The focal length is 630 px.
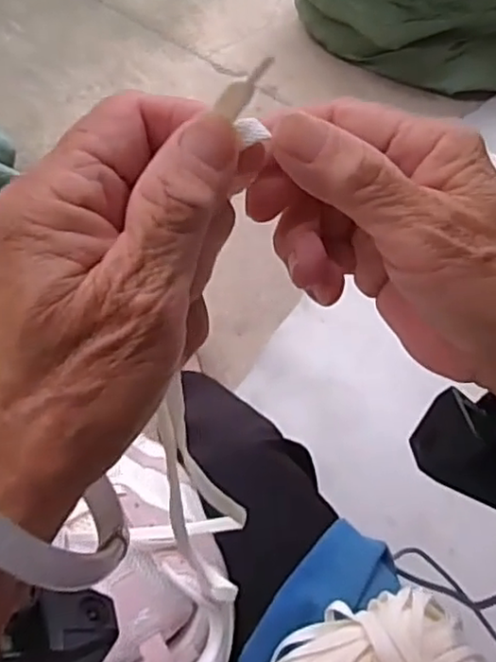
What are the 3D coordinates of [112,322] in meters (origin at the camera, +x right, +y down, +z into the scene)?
(-0.033, -0.004, 0.161)

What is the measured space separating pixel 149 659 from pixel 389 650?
168 mm

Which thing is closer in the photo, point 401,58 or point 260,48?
point 401,58

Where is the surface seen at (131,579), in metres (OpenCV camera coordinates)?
(-0.079, 0.168, 0.499)

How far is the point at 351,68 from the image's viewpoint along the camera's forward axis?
56.45 inches

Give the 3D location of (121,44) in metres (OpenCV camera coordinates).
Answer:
(-0.322, -0.722, 1.510)

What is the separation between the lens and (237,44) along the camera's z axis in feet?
4.989

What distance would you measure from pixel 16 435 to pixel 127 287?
0.042 metres

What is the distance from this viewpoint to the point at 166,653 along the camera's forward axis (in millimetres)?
503

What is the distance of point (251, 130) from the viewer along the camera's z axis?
0.585 feet

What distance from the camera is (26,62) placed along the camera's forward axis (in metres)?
1.503

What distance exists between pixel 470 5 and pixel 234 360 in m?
0.850

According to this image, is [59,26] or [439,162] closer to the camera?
[439,162]

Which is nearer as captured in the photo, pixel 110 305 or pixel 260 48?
pixel 110 305

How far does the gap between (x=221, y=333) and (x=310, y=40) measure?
0.899 metres

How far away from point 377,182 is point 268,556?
1.370ft

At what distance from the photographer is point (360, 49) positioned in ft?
4.549

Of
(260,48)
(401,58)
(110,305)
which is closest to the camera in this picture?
(110,305)

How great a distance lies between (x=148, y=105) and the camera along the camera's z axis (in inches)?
6.83

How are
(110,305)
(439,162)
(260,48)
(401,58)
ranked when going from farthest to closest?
(260,48) → (401,58) → (439,162) → (110,305)

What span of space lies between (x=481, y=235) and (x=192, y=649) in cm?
43.1

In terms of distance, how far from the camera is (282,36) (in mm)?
1530

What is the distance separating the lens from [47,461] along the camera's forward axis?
161 mm
